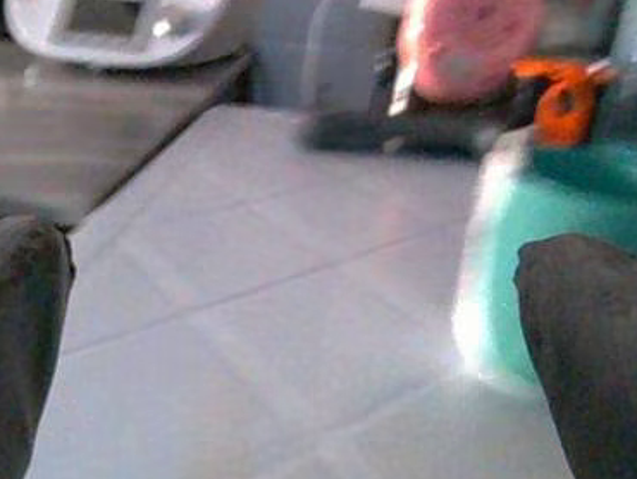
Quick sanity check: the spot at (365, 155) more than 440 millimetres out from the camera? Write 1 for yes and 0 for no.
1
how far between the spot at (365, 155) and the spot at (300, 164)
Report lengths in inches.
2.3 inches
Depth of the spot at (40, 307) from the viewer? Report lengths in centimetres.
8.3 centimetres
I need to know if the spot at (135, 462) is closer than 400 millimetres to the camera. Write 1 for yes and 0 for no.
1
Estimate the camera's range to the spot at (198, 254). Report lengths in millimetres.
356 millimetres
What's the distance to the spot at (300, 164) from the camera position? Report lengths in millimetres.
525 millimetres
